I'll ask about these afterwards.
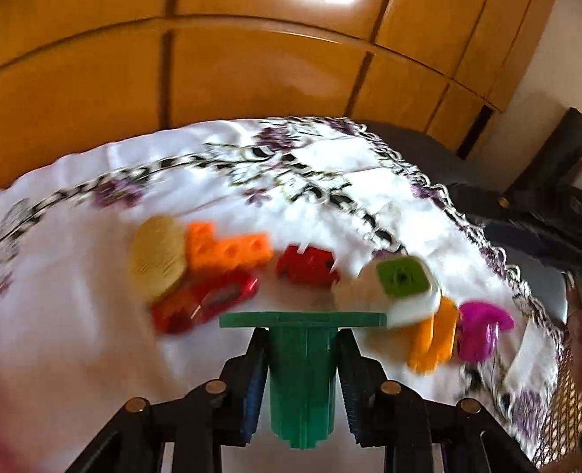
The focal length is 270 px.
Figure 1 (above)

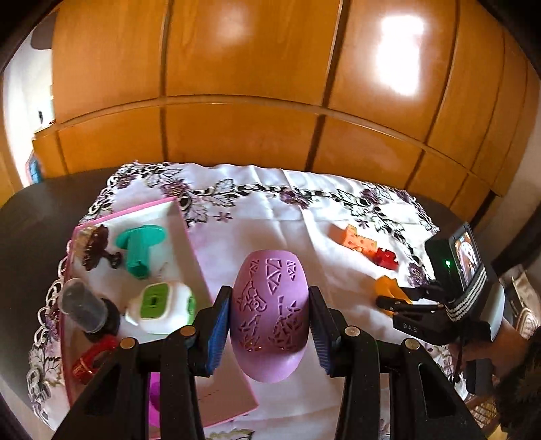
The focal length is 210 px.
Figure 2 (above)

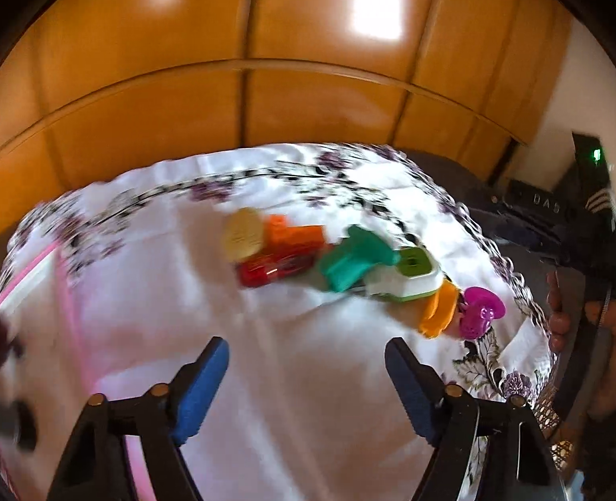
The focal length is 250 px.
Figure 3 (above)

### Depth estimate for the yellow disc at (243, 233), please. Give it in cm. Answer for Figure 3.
23.4 cm

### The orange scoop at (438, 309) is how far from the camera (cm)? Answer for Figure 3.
21.3 cm

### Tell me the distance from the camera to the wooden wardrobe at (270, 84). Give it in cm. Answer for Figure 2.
37.3 cm

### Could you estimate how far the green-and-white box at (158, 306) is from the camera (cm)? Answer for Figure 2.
15.7 cm

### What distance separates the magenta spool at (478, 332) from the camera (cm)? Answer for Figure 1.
16.7 cm

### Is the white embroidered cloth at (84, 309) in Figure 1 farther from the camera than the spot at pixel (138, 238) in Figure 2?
No

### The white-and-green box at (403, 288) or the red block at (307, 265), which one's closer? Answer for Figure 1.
The white-and-green box

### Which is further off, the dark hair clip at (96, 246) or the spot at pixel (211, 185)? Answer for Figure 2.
The spot at pixel (211, 185)

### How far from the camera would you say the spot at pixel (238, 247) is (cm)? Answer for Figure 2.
28.6 cm

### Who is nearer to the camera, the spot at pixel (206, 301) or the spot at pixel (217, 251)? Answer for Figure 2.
The spot at pixel (206, 301)

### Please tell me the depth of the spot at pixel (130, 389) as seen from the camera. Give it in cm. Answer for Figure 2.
4.0 cm

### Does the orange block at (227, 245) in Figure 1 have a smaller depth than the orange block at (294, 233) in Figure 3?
Yes

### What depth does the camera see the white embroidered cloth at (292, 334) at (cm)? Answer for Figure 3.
19.6 cm

